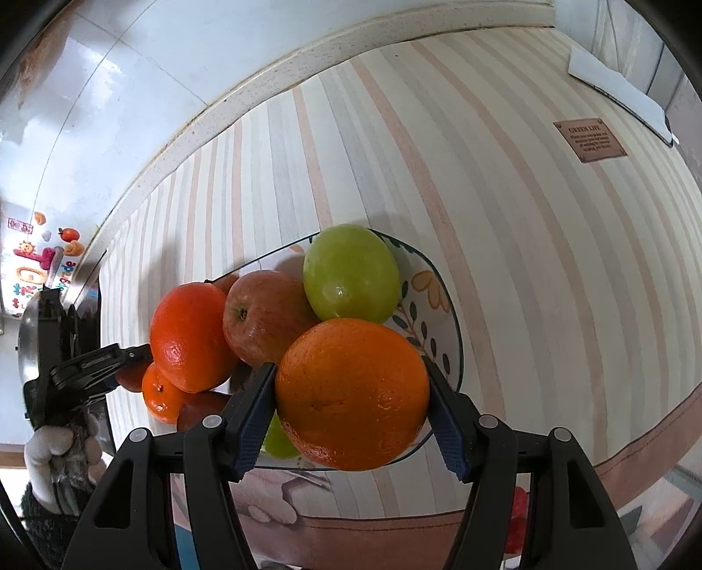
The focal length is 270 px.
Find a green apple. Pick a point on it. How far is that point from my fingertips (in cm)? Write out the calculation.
Where the fingertips would meet: at (351, 372), depth ~ 12.9 cm
Green apple: at (351, 271), depth ~ 13.3 cm
Forward = object depth - fingertip depth = 13.3 - 12.9 = 0.4 cm
Right of the fingertips ~ 0.0 cm
Down from the fingertips ~ -4.9 cm
Total distance = sqrt(forward**2 + right**2 + down**2) = sqrt(0.4**2 + 0.0**2 + (-4.9)**2) = 4.9 cm
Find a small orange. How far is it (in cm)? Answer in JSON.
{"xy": [162, 397], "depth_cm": 17.7}
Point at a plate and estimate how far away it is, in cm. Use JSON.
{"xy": [444, 315], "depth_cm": 14.4}
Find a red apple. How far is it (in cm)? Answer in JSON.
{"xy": [263, 315], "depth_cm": 13.9}
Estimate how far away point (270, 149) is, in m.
0.255
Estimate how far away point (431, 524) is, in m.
0.141
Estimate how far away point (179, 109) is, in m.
0.251
